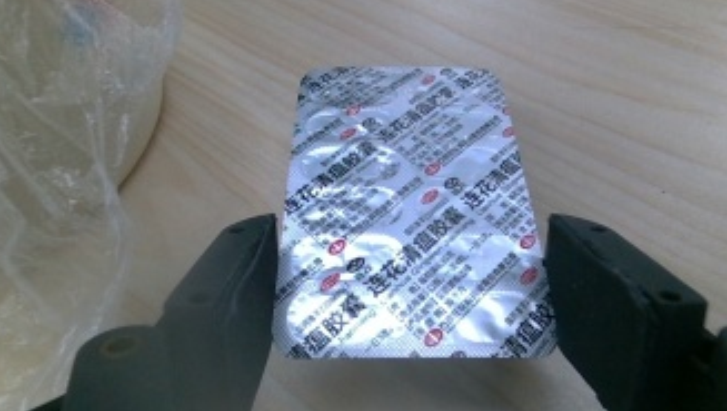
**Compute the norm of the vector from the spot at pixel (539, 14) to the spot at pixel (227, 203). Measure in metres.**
0.139 m

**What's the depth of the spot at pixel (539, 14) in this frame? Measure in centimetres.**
19.0 cm

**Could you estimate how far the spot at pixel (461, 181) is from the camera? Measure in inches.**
3.8 in

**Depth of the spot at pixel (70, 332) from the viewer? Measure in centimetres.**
12.0 cm

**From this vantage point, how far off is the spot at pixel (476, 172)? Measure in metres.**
0.098 m

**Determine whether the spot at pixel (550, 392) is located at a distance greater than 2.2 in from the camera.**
Yep

